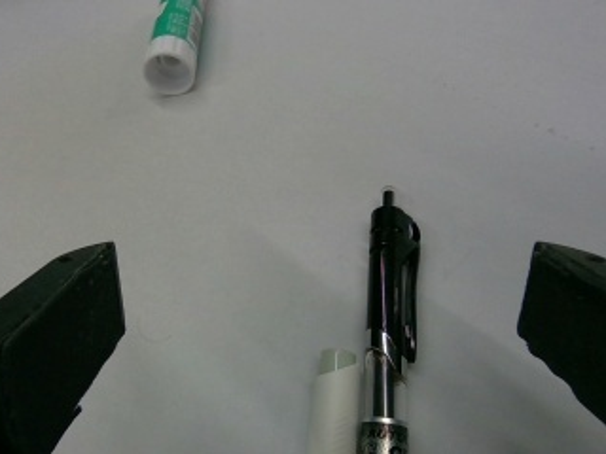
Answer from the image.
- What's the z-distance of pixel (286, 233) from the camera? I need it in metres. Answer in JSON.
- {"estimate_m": 0.153}
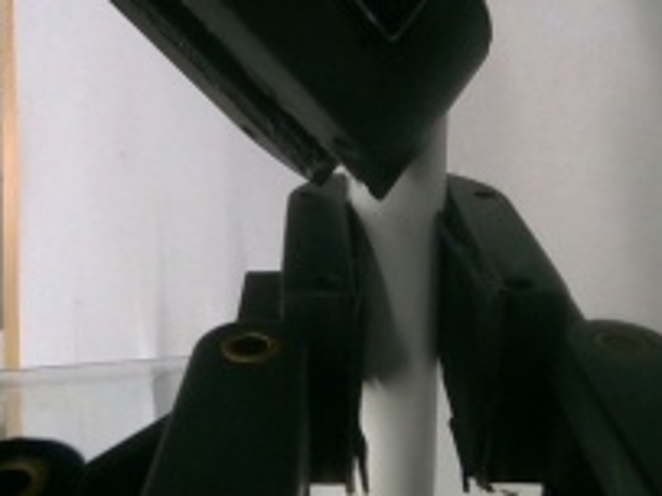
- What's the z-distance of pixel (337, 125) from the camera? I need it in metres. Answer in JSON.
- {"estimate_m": 0.075}
